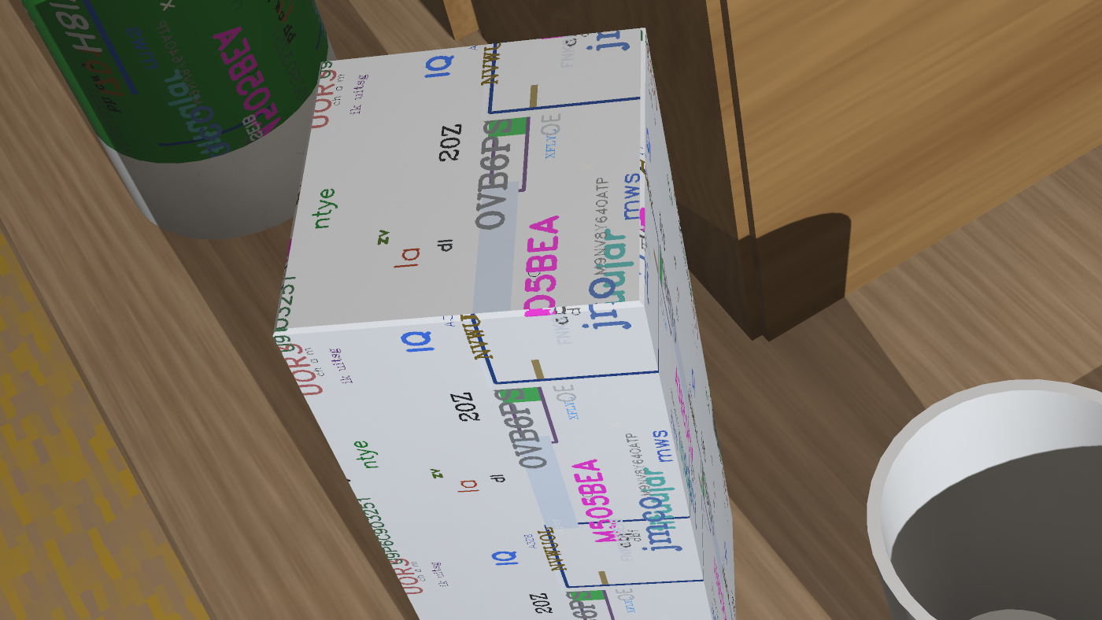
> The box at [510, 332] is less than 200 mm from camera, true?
No.
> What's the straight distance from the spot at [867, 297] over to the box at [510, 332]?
~249 mm.
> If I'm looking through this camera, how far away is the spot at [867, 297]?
~515 mm.
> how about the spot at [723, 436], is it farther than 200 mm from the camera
Yes.
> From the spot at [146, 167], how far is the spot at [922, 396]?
~267 mm.
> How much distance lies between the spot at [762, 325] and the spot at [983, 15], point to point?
~115 mm.
